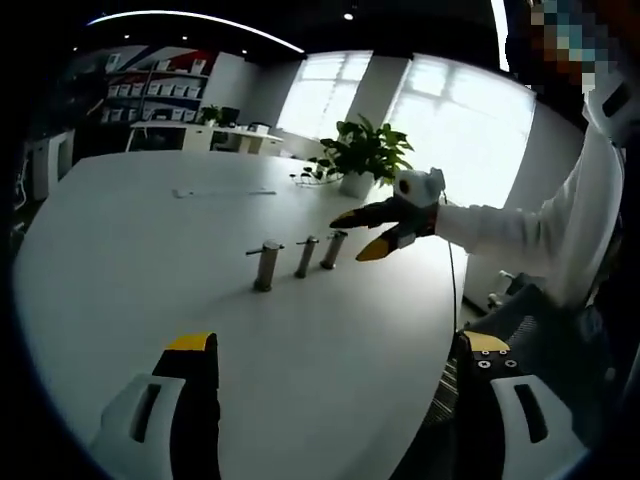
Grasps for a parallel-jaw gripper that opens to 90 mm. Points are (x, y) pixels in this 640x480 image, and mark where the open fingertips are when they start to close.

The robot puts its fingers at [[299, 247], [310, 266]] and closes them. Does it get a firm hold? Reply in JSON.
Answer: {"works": true}

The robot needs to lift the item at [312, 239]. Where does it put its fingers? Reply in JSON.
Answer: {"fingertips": [[302, 246], [309, 268]]}

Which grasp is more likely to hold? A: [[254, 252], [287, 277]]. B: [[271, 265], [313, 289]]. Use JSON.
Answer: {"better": "A", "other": "finger_hits_object"}

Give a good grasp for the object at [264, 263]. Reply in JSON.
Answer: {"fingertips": [[246, 260], [286, 273]]}

